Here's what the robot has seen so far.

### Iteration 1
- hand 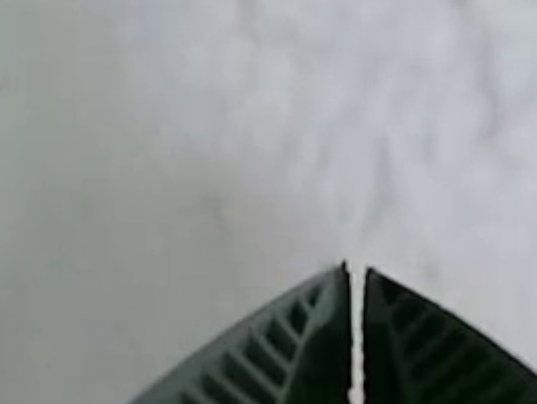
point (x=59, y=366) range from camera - 21 cm
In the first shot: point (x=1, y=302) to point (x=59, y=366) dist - 2 cm
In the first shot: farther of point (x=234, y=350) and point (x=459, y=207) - Point (x=459, y=207)

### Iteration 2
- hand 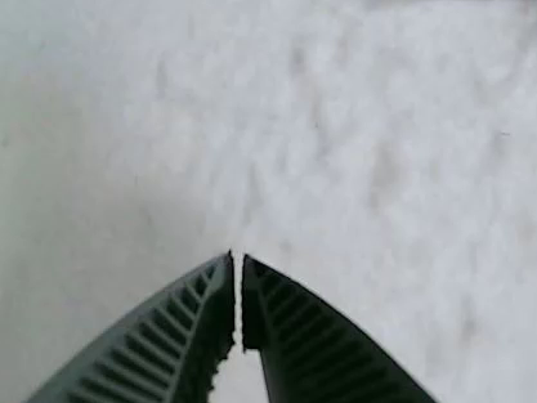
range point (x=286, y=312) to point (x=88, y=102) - 14 cm
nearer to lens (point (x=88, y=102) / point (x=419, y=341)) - Point (x=419, y=341)
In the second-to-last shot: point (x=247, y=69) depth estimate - 21 cm
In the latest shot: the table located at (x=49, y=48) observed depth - 22 cm

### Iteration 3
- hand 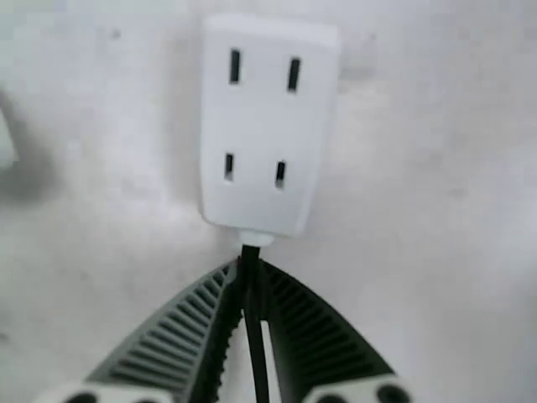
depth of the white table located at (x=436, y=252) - 13 cm

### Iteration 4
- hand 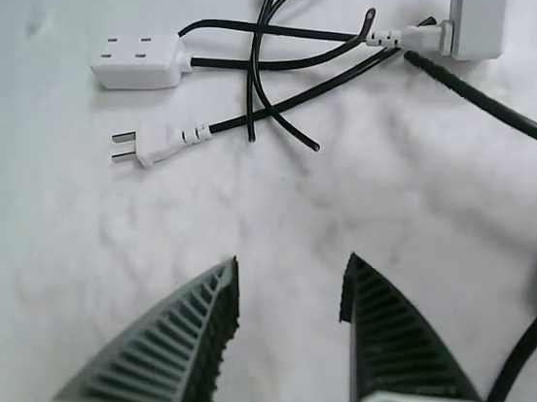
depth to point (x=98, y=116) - 25 cm
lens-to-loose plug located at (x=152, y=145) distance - 22 cm

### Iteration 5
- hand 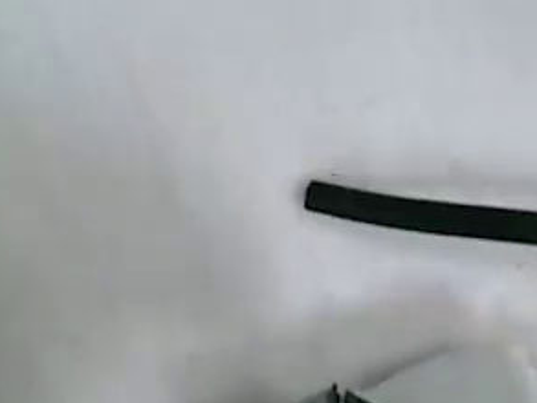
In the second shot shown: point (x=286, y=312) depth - 11 cm

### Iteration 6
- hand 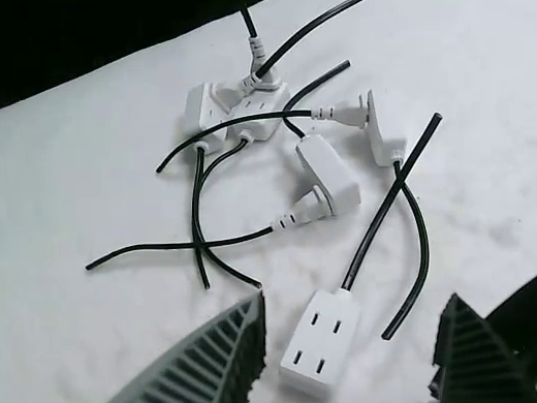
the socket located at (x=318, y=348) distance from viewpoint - 23 cm
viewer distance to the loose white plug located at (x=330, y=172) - 28 cm
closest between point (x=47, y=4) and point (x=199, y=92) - Point (x=199, y=92)
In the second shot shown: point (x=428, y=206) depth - 18 cm
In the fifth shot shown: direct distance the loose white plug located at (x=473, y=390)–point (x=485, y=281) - 2 cm
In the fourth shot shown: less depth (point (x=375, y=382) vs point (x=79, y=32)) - Point (x=375, y=382)
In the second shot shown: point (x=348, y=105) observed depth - 20 cm
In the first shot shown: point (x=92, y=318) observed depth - 21 cm
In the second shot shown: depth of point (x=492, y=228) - 18 cm
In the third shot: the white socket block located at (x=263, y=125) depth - 9 cm
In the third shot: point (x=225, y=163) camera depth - 9 cm
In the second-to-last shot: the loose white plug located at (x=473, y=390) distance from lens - 13 cm
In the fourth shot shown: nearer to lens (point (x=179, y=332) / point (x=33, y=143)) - Point (x=179, y=332)
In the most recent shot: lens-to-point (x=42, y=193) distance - 37 cm
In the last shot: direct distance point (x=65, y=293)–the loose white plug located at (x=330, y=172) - 18 cm
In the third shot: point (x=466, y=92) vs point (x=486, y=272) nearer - Point (x=466, y=92)
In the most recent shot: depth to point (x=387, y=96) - 31 cm
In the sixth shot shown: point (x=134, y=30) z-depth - 53 cm
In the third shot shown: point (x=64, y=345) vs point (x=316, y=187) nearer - Point (x=316, y=187)
